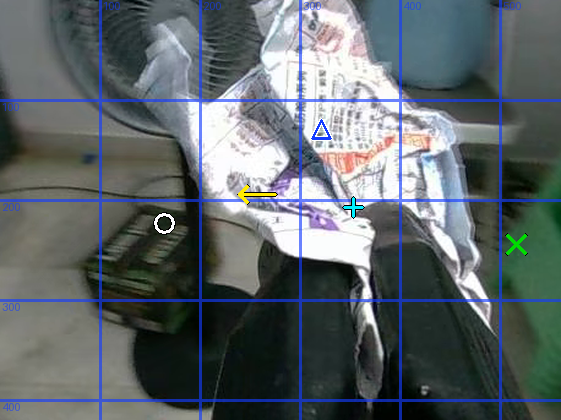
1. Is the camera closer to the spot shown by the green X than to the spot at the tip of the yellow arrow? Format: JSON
{"answer": false}
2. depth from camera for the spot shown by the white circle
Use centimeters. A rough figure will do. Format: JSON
{"answer_cm": 105}
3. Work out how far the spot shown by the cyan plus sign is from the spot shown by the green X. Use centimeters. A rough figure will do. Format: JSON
{"answer_cm": 105}
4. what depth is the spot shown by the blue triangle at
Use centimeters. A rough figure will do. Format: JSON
{"answer_cm": 10}
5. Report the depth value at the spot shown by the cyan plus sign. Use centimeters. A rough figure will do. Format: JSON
{"answer_cm": 9}
